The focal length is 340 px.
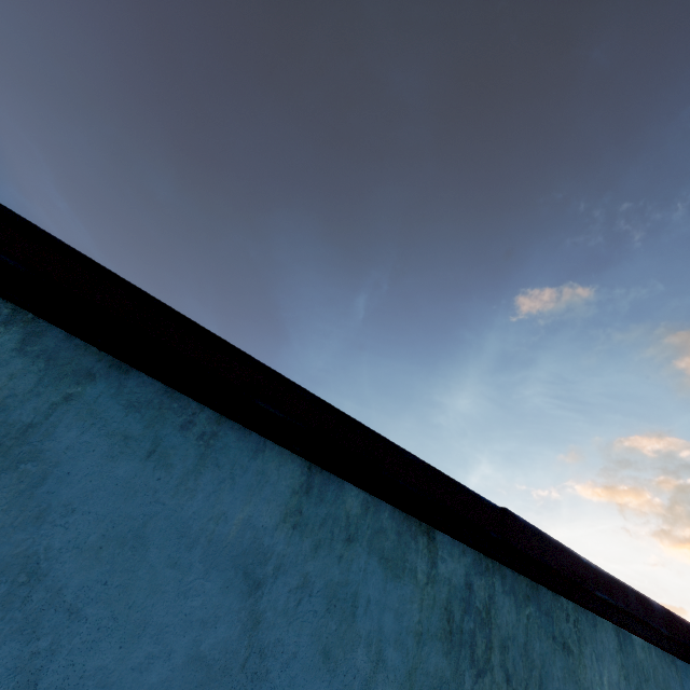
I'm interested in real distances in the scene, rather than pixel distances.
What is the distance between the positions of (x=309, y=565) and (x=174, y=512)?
58cm

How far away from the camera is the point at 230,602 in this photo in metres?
1.22

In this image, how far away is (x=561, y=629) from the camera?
2035 millimetres

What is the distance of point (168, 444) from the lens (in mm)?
1296

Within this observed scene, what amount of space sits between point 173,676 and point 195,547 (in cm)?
35

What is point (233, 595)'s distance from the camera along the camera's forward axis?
4.03ft

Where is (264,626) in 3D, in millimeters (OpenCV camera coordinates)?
(-289, 1016, 1243)

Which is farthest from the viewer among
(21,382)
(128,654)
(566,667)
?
(566,667)

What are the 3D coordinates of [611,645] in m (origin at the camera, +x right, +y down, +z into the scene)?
(1.72, 1.94, 2.22)

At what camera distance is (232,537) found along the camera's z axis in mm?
1294

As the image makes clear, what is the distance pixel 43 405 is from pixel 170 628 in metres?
0.83

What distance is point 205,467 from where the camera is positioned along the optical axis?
4.38 ft

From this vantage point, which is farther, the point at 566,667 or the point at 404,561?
the point at 566,667

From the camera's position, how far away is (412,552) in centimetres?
169

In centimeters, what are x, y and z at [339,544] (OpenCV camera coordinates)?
(-3, 87, 150)

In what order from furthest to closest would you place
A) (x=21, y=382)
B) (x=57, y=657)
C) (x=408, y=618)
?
1. (x=408, y=618)
2. (x=21, y=382)
3. (x=57, y=657)

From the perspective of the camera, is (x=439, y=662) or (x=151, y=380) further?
(x=439, y=662)

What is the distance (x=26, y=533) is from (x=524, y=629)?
2.33 m

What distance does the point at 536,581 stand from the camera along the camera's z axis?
2043mm

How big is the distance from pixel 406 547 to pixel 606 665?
170cm

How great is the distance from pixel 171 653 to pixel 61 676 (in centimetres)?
28

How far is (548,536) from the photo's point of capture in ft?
7.06

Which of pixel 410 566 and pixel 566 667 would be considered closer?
pixel 410 566
